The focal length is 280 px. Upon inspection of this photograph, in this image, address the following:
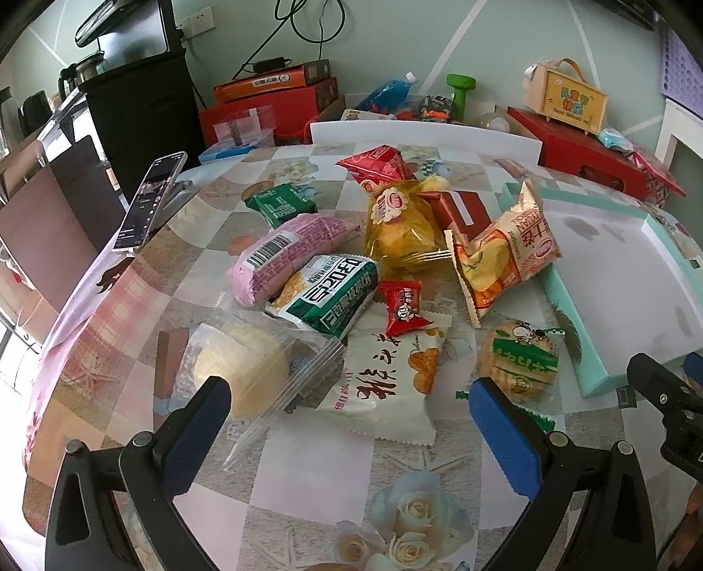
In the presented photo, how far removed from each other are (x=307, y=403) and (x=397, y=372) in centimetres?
5.3

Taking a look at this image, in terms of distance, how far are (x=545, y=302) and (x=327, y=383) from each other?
0.595ft

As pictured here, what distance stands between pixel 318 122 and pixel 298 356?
0.432 m

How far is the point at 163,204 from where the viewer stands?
0.993ft

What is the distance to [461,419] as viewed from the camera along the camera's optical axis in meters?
0.141

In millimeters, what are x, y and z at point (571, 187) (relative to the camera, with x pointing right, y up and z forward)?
(338, 156, 317)

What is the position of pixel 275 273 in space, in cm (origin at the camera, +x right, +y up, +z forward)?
(-5.1, 0.8, 18.6)

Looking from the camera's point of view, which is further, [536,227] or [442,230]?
[442,230]

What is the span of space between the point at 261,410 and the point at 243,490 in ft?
0.174

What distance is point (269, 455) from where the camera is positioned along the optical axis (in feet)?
0.438

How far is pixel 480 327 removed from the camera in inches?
7.08

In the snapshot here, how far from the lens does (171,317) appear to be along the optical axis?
7.95 inches

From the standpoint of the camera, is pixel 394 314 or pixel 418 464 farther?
pixel 394 314

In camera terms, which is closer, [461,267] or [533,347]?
[533,347]

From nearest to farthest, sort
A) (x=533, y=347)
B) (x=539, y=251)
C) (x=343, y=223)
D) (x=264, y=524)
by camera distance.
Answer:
(x=264, y=524)
(x=533, y=347)
(x=539, y=251)
(x=343, y=223)

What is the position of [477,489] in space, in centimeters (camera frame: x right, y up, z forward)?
(6.8, -10.8, 11.1)

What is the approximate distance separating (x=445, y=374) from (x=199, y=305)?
7.74 inches

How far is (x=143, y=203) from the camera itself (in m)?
0.301

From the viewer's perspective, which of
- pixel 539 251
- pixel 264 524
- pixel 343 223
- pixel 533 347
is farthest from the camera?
pixel 343 223

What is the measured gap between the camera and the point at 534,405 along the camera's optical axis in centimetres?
13.9

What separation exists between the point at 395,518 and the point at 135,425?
7.08 inches

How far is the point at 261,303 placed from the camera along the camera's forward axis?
181mm

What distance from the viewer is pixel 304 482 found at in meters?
0.122
